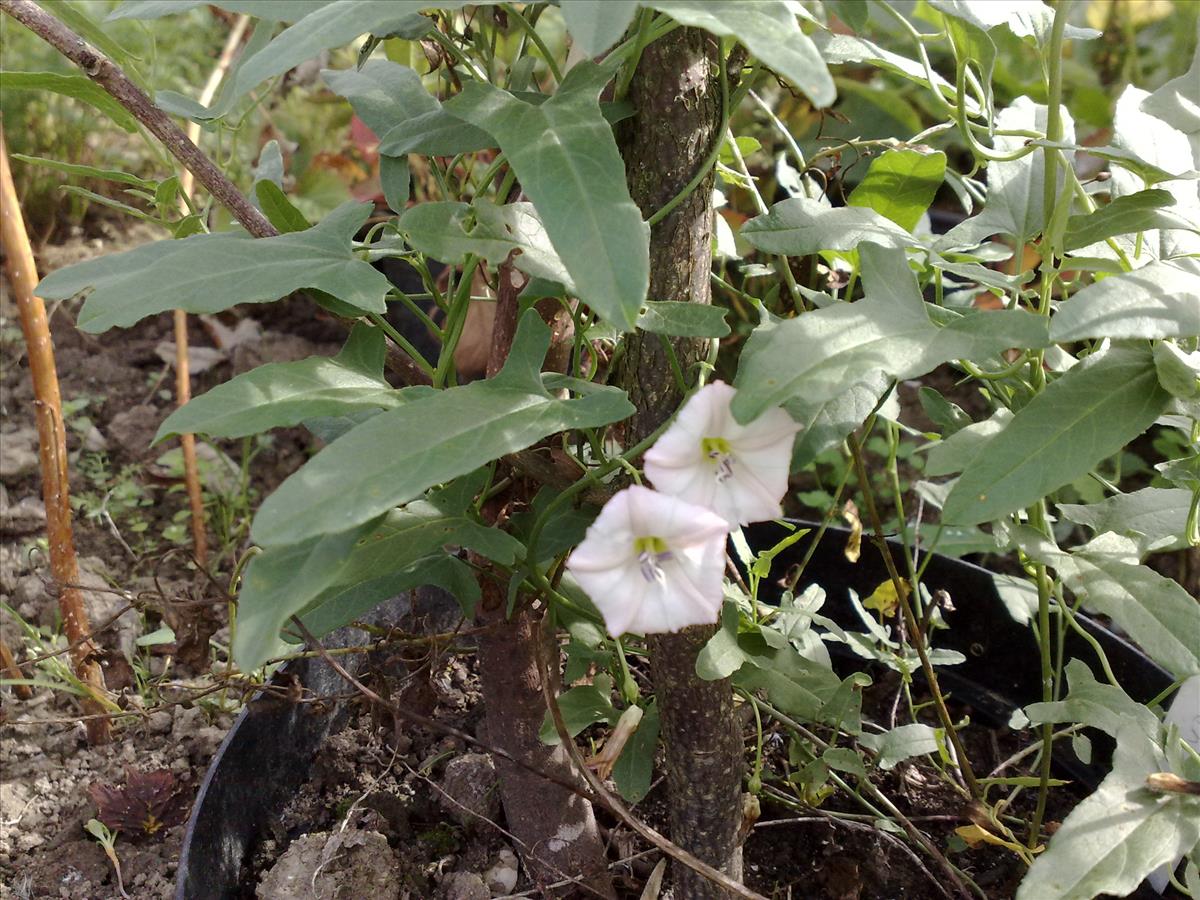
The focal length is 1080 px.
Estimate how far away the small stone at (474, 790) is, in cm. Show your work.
Endpoints: (471, 752), (471, 827)
Actual size: about 2.2 cm
Size in pixels = 827 - 752 = 75 px
Depth = focal length * actual size / size in pixels = 1080 * 2.2 / 75 = 31.7 cm
